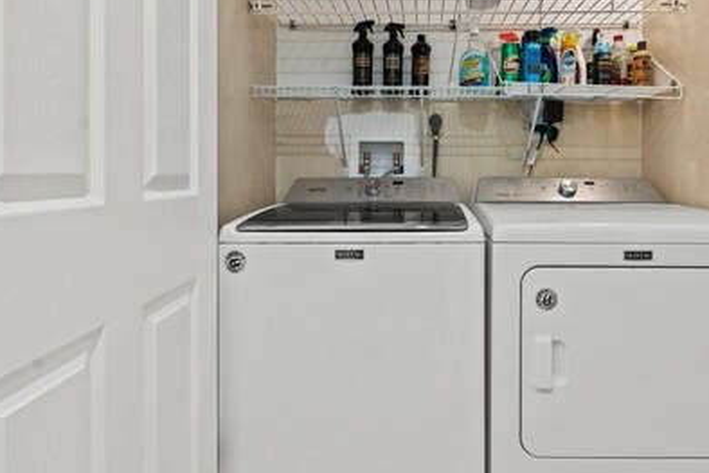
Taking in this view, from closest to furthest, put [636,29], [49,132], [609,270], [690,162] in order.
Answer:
[49,132], [609,270], [690,162], [636,29]

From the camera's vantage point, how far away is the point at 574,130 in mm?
2157

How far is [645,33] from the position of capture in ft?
6.76

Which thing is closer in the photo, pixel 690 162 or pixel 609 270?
pixel 609 270

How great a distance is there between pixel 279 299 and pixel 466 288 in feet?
1.59

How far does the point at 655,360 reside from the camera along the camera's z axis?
1326 mm

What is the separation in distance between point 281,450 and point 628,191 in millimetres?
1522

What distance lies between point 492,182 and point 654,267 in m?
0.85

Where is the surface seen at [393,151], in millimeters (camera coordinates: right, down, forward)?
(167, -358, 2236)

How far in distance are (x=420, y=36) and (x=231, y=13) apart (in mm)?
756

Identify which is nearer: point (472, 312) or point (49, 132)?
point (49, 132)

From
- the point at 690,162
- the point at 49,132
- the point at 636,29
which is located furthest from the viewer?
the point at 636,29

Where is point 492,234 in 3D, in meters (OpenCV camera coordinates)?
(0.36, -0.01, 1.39)

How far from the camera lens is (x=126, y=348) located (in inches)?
37.5

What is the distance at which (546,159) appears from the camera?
2183 mm

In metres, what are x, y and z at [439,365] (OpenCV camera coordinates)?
(0.23, 0.33, 1.42)

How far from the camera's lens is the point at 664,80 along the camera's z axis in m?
1.92

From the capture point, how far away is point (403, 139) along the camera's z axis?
7.34 feet

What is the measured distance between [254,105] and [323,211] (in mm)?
477

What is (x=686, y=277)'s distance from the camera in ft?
4.28

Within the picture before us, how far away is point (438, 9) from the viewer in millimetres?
2114

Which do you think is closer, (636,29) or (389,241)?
(389,241)

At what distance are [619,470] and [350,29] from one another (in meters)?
1.83
